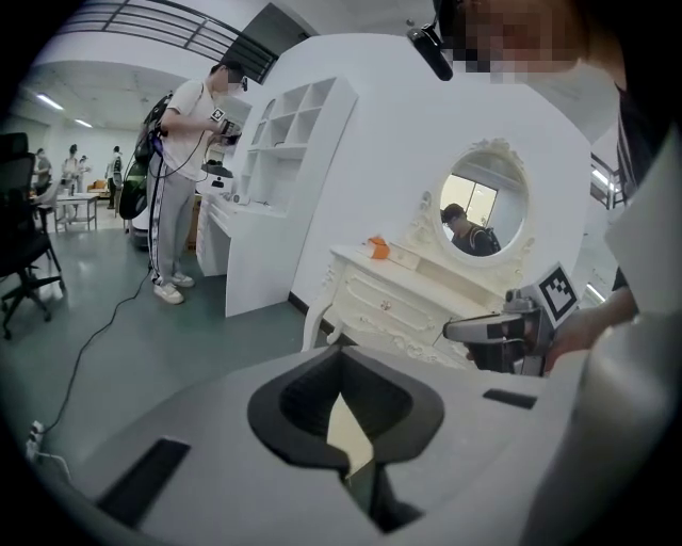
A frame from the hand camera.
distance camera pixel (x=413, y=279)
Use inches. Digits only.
22.6

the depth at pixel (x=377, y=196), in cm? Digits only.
94.4

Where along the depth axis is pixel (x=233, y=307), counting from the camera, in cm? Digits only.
102.4

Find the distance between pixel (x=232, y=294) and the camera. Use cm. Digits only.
97.7

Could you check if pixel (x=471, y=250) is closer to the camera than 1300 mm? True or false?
True.

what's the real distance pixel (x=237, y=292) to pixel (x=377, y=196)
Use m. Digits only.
1.135

